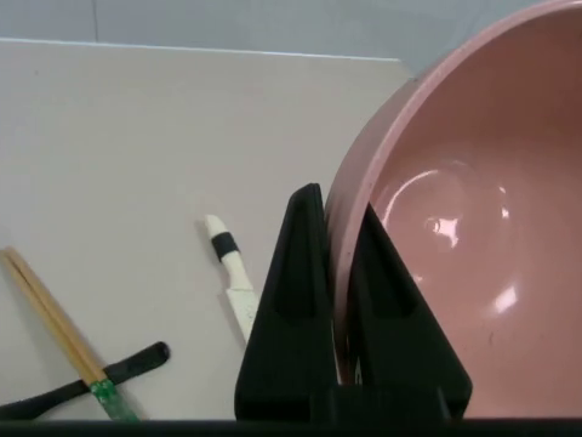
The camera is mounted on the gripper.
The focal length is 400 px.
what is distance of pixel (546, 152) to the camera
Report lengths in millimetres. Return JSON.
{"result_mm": 150}
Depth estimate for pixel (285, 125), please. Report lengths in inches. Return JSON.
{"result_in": 24.8}
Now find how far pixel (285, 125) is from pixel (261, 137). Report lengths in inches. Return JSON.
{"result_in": 2.3}
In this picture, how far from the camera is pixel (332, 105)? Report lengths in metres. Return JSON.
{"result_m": 0.717}
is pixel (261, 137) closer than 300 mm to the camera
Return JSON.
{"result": false}
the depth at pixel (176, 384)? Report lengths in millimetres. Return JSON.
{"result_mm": 329}
